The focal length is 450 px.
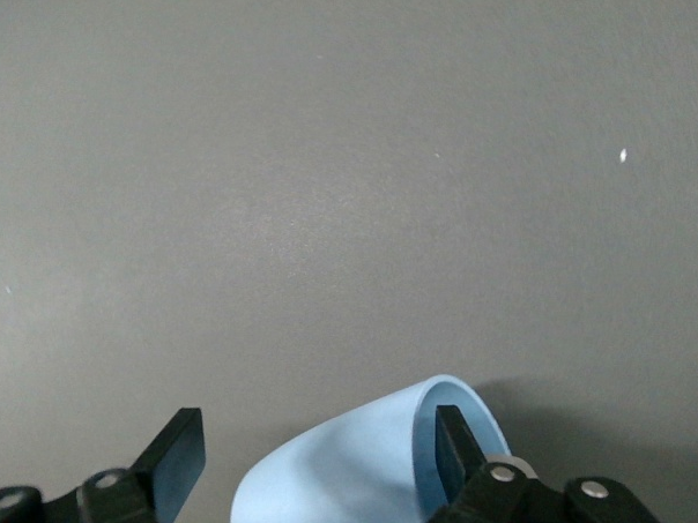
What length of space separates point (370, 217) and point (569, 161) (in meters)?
0.09

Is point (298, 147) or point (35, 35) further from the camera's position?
point (35, 35)

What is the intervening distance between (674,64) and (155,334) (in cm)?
30.4

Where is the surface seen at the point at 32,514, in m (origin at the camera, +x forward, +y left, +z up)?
(0.097, 0.070, -0.056)

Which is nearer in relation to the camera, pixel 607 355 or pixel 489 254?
pixel 607 355

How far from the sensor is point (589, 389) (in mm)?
177

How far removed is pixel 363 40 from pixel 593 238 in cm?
14.4

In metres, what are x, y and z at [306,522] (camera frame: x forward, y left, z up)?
(0.140, 0.013, -0.083)

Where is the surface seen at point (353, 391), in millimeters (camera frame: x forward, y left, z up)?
(226, -2, -66)

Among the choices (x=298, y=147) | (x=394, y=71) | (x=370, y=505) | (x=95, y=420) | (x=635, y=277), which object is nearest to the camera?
(x=370, y=505)

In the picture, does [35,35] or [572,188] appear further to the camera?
[35,35]

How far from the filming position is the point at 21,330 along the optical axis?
0.37m

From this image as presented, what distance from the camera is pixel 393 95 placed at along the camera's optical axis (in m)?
0.22

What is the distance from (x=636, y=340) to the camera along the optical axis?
0.17m

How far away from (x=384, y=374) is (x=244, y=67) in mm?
191

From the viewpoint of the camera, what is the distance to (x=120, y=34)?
31.5cm

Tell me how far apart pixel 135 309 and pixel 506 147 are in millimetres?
252

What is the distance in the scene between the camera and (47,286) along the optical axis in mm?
352

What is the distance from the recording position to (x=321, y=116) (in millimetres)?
237

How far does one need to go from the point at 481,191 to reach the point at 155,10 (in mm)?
252

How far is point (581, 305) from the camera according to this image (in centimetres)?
17.9

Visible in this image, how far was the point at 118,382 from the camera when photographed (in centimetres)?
30.8

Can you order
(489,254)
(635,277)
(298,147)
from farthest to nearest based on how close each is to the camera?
(298,147) > (489,254) > (635,277)
